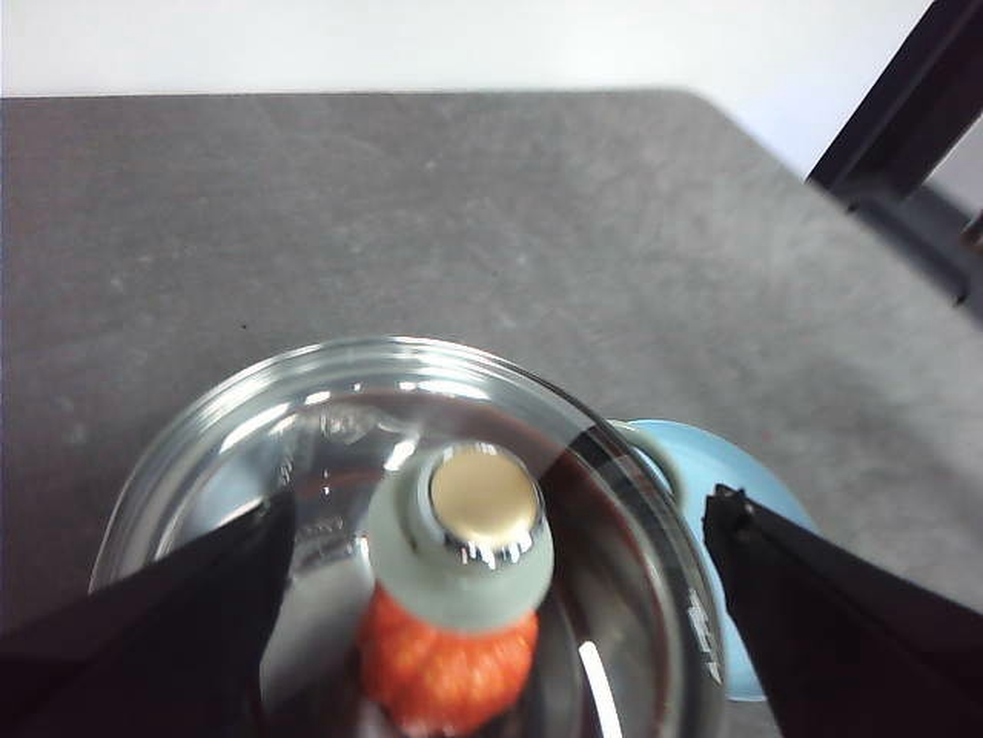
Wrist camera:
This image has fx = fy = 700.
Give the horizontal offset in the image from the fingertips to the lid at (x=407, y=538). Left: 34mm
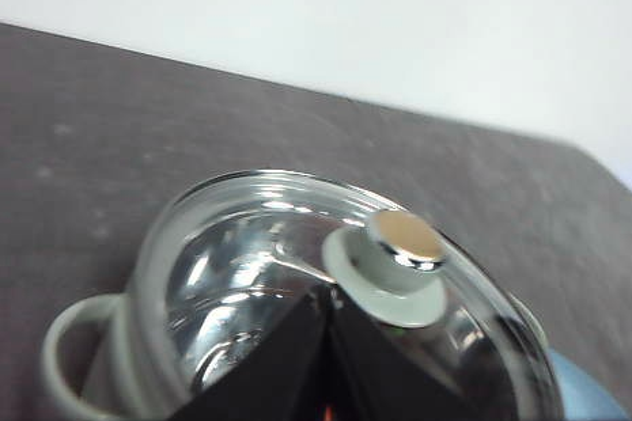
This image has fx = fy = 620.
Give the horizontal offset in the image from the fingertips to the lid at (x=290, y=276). Left: 24mm
